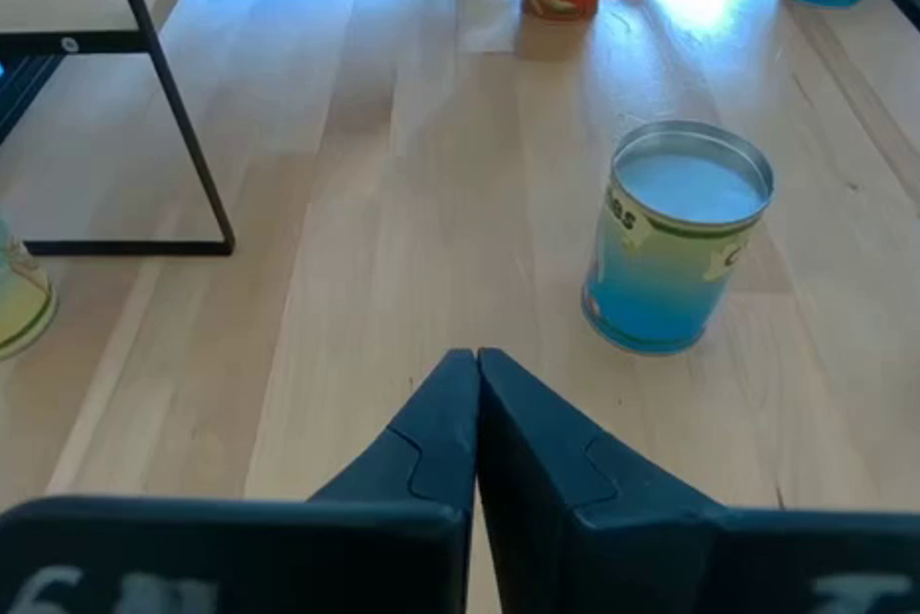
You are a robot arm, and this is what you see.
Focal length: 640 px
[INFO] est. length of the blue-labelled can at <690, 172>: 0.11 metres
[INFO] camera range to the blue-labelled can at <690, 172>: 0.28 metres
[INFO] true width of the blue-labelled can at <690, 172>: 0.06 metres
